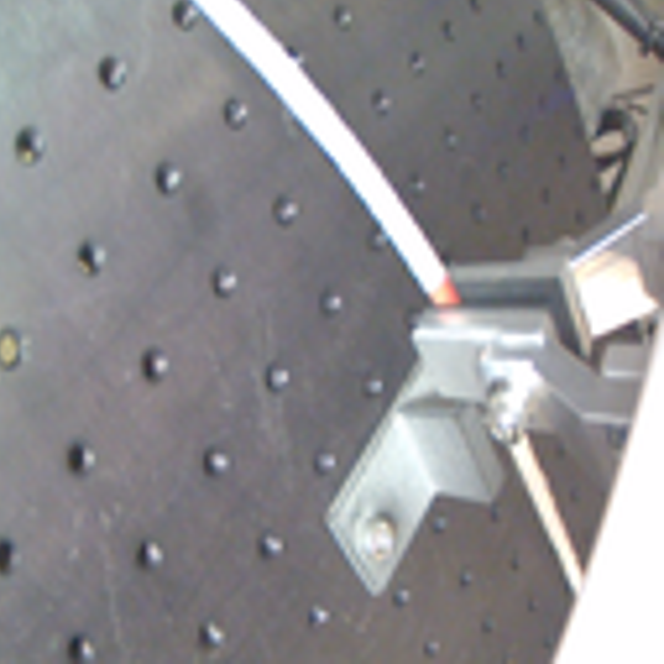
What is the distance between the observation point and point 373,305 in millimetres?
171

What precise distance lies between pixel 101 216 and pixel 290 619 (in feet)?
0.32

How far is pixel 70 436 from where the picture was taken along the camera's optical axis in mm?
114

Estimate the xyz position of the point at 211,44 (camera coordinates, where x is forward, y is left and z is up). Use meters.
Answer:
(0.138, 0.032, 0.058)

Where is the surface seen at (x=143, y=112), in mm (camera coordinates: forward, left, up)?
(126, 46, 41)

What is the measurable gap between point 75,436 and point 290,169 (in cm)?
8.0

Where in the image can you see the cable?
(321, 138)

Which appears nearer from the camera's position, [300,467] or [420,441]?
[300,467]

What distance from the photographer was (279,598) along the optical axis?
0.15 m

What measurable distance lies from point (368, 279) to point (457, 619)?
10.3cm

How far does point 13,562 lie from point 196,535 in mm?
46

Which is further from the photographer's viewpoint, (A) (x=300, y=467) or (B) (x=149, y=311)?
(A) (x=300, y=467)

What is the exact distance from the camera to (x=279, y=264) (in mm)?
150

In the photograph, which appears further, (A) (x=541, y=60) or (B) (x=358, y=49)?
(A) (x=541, y=60)

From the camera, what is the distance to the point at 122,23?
0.12 metres

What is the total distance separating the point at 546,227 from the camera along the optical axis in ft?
0.78

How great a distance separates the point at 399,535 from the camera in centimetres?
17.2

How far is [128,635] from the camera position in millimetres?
120
